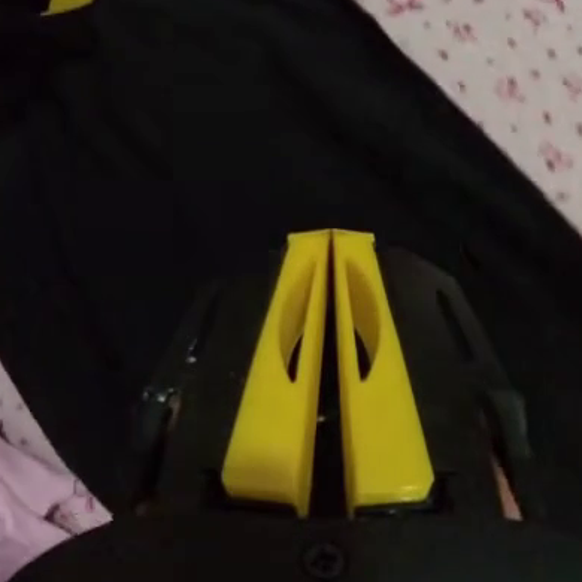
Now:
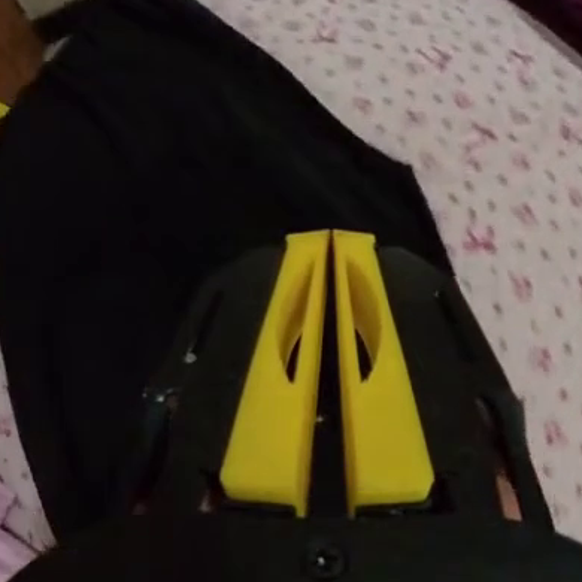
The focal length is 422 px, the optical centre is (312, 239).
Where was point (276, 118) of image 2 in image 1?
out of view
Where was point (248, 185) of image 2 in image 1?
[160, 31]
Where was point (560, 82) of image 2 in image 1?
out of view
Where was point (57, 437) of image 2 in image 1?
[39, 340]
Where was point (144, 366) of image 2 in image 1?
[100, 227]
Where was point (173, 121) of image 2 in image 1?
[80, 14]
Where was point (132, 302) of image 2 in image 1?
[76, 175]
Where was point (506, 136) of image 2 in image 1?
out of view
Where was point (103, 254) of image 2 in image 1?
[42, 148]
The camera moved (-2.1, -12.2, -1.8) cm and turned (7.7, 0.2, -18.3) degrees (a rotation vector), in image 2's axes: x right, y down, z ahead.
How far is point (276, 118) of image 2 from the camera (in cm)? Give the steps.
In image 1: out of view, so can't triangulate
Estimated depth ~ 40.2 cm
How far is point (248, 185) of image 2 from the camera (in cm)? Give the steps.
In image 1: (160, 31)
Lens distortion: too large to triangulate
Estimated depth ~ 37.3 cm
